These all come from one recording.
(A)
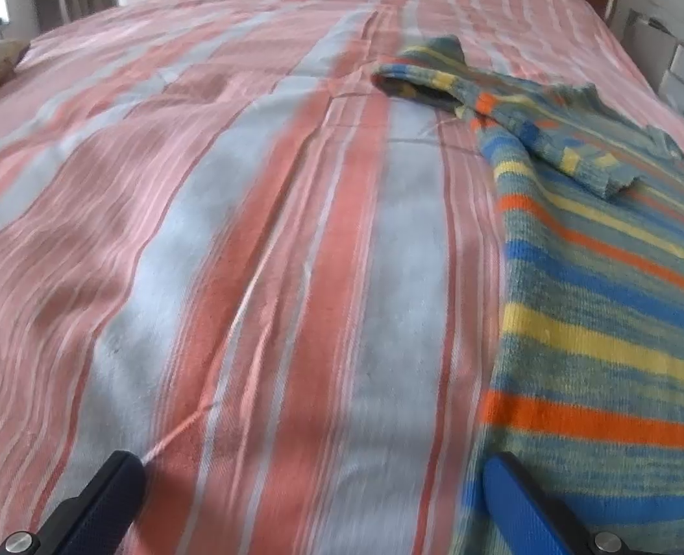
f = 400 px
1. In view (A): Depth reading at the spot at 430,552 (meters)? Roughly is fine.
0.07m
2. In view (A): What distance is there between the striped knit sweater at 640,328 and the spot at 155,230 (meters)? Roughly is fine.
0.18m
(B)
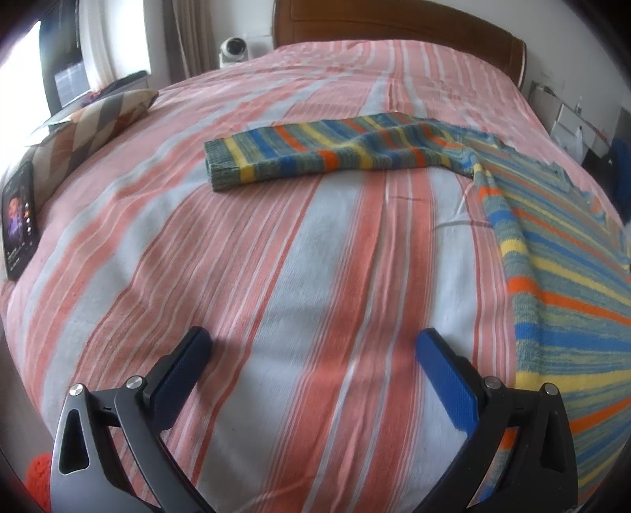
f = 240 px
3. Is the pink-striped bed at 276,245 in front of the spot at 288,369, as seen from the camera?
No
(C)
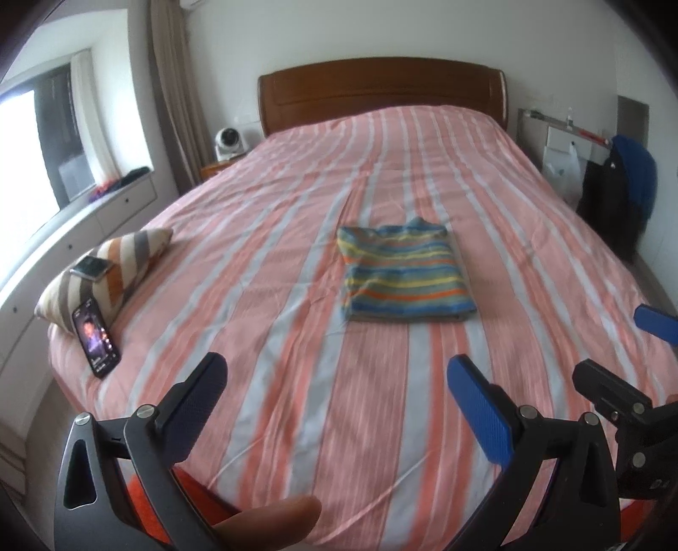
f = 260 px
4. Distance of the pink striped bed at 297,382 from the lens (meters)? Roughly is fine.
0.28m
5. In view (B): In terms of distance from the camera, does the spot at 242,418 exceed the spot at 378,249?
No
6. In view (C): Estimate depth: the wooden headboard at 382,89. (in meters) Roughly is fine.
1.41m
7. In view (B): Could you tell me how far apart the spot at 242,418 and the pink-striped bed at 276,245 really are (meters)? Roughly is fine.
0.08m
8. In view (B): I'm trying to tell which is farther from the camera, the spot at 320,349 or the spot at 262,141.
The spot at 262,141
